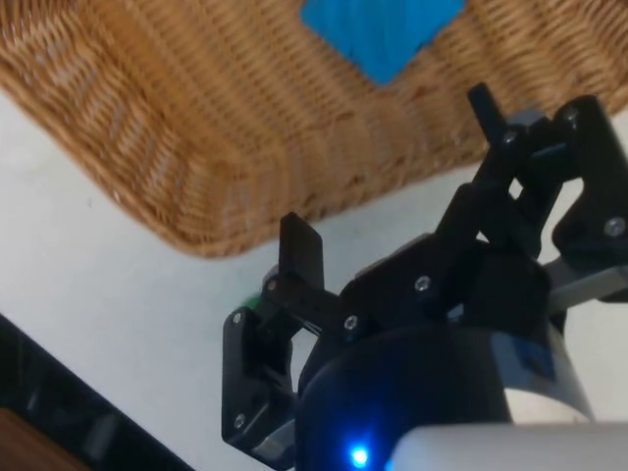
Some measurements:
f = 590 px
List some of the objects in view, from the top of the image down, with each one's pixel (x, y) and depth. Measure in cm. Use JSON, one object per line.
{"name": "blue cloth", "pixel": [381, 37], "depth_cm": 25.1}
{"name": "brown wicker basket", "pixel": [209, 122], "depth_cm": 35.1}

